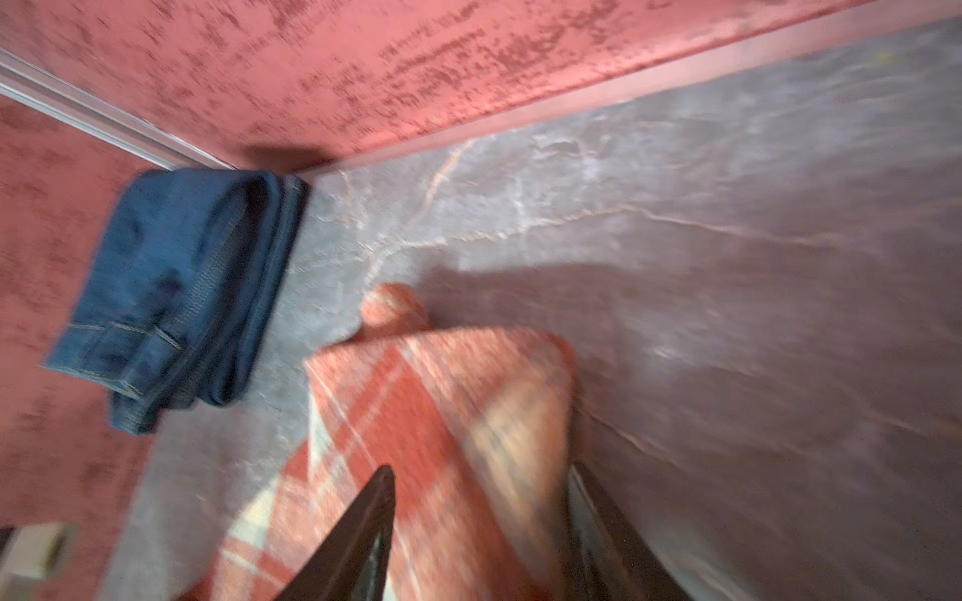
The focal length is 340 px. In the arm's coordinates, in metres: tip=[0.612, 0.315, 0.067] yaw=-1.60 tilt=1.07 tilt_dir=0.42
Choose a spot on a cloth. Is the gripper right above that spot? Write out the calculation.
Cloth: at (162, 334)
Going straight down, the gripper lands at: (474, 484)
Error right in the picture: about -0.296 m
Error up in the picture: about 0.095 m
Picture right, in the arm's axes = (cos(yaw), sin(yaw)) = (cos(-1.60), sin(-1.60)) = (-0.029, -1.000)
Picture up, in the arm's axes = (-sin(yaw), cos(yaw)) = (1.000, -0.029)
Move = error right * picture right + error up * picture up = -0.296 * (-0.029, -1.000) + 0.095 * (1.000, -0.029) = (0.104, 0.293) m
New position = tip + move = (0.612, 0.315) + (0.104, 0.293) = (0.716, 0.608) m
Length of the move = sqrt(0.104^2 + 0.293^2) = 0.311 m
Lined up (within 0.02 m)? 0.311 >= 0.02, so no
